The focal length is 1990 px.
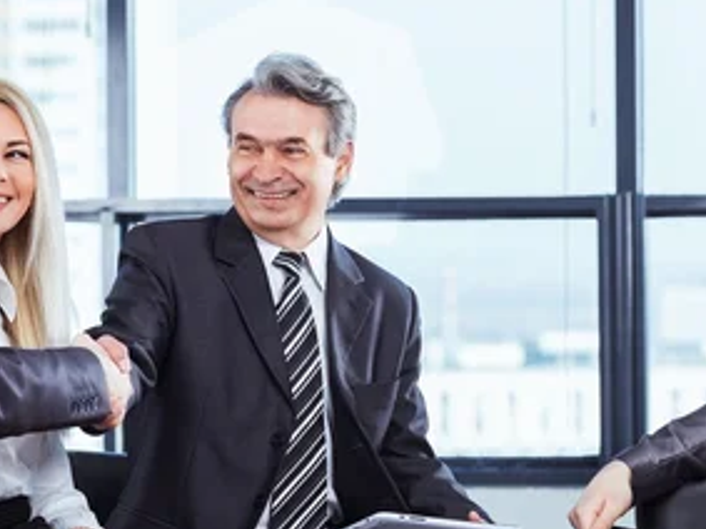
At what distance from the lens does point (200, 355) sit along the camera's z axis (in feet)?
12.6

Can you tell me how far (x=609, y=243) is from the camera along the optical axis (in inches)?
207

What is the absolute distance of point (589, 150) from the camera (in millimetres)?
5321

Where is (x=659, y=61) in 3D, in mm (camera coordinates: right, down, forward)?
(819, -543, 5309)

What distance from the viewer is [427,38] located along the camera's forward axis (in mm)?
5378

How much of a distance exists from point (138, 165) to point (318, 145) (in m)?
1.58

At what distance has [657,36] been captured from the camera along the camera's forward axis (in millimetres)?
5307

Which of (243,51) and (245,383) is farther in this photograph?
(243,51)

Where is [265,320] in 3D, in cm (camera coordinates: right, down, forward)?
(-17, 11, 387)

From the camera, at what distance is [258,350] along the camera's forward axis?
3842 mm

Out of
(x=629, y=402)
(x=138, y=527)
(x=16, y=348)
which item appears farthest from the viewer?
(x=629, y=402)

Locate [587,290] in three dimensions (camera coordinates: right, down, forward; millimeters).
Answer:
(629, 70, 5328)

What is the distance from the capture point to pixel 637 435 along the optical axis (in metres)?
5.25

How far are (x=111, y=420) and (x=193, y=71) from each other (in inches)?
94.8

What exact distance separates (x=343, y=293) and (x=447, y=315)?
145 centimetres

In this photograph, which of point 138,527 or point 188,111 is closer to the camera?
point 138,527

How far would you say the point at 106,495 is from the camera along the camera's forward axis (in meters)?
3.93

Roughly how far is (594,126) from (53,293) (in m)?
2.21

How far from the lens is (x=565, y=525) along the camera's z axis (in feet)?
17.3

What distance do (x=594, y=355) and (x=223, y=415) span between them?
1766 millimetres

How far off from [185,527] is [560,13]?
2.14m

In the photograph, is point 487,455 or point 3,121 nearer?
point 3,121

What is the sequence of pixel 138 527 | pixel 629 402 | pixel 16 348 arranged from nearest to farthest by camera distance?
pixel 16 348, pixel 138 527, pixel 629 402
